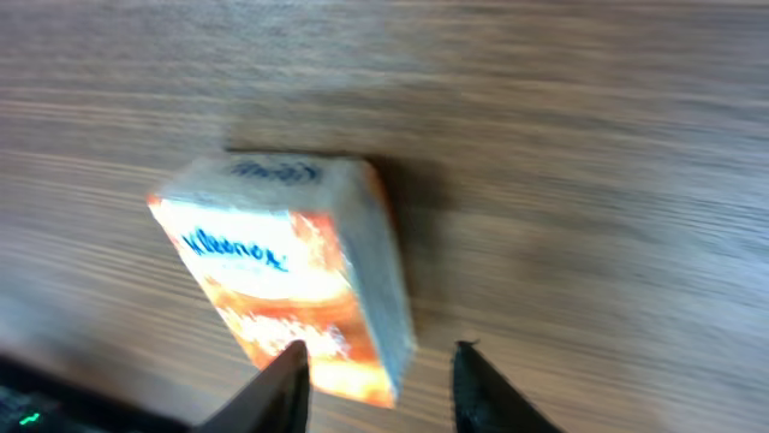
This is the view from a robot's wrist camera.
Estimate the camera's range to the orange Kleenex tissue pack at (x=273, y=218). Roughly is fine. Don't use digits.

eight centimetres

How far across, left or right, is the orange Kleenex tissue pack from the jaws? Roughly is fine. Don't use digits.

left by two centimetres

I'd like to know the vertical offset, gripper frame, from my fingers' line to the orange Kleenex tissue pack. Roughly is fine. Don't use digits.

up by four centimetres

